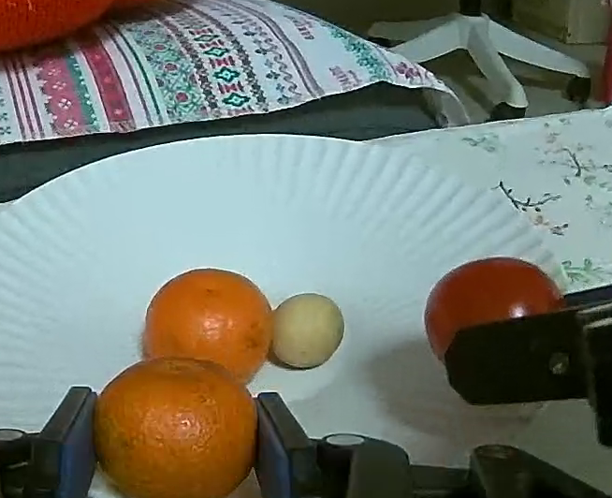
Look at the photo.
[request] Is the distance from the camera to pixel (180, 179) smaller than the distance from the camera to pixel (403, 494)? (Y/N)
[reply] N.
[request] Is the distance from the camera to pixel (474, 360) smaller than the distance from the camera to pixel (299, 273)? (Y/N)
[reply] Y.
[request] Is the distance from the camera to pixel (60, 236) smaller than the distance from the camera to pixel (397, 178)? (Y/N)
[reply] Y.
[request] What's the depth of pixel (467, 233) in this frame? No need to be exact.
[reply] Looks like 267mm.
[request] How far is pixel (180, 179) from pixel (397, 178)? No need to be exact.
[reply] Roughly 94mm in a straight line.
[request] Estimate the true distance between pixel (474, 360) and pixel (299, 273). No need to be exact.
[reply] Close to 154mm.
[request] Between pixel (60, 236) and pixel (467, 233), what's the distance? No need to be exact.
[reply] About 158mm, straight-line.
